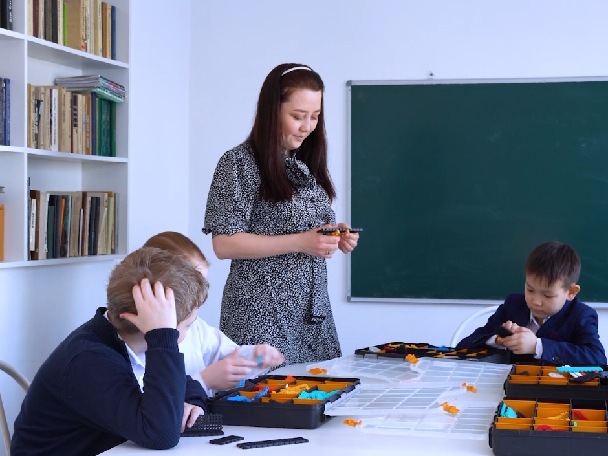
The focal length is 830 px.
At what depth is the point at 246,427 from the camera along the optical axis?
153 cm

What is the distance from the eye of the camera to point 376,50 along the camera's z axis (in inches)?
157

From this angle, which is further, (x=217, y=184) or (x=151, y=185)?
(x=151, y=185)

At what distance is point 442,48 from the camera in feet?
12.8

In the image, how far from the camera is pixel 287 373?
205 centimetres

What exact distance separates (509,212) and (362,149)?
2.52 feet

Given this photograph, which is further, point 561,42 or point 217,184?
point 561,42

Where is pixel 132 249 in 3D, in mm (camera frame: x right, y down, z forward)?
(-770, 99, 3808)

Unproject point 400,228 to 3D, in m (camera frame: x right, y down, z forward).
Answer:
(0.46, 0.00, 3.94)

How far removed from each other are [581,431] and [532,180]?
8.69 feet

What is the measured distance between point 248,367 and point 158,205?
2281 millimetres

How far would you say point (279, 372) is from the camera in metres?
2.07

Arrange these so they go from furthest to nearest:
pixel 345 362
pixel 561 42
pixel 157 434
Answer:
pixel 561 42 → pixel 345 362 → pixel 157 434

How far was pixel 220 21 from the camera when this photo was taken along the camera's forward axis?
13.9 feet

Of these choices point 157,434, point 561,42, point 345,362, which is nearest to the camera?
point 157,434

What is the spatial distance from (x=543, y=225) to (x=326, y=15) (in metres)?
1.47

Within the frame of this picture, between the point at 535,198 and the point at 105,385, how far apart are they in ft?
9.01

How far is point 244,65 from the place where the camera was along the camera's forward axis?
4.21 meters

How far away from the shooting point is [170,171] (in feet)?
13.6

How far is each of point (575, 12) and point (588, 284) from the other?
126 cm

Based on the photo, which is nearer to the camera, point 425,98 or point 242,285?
point 242,285

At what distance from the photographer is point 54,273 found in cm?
341

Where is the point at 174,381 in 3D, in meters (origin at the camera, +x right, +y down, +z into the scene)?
(-0.22, 0.26, 1.44)
